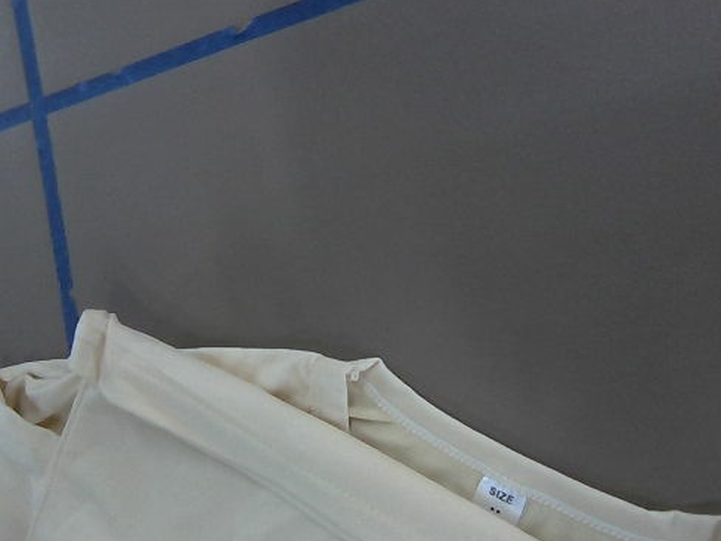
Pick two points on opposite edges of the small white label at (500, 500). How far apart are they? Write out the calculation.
True size ~ 2.0 cm
Endpoints: (478, 489), (521, 511)
Size in pixels = sqrt((521 - 478)**2 + (511 - 489)**2) = 48 px
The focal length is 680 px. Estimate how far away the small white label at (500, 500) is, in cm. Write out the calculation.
Depth = focal length * true size / size in pixels = 680 * 2.0 / 48 = 28.3 cm
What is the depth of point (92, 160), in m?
0.354
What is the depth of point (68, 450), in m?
0.357
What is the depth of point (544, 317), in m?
0.282
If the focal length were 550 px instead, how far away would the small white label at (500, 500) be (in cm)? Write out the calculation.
Depth = focal length * true size / size in pixels = 550 * 2.0 / 48 = 22.9 cm
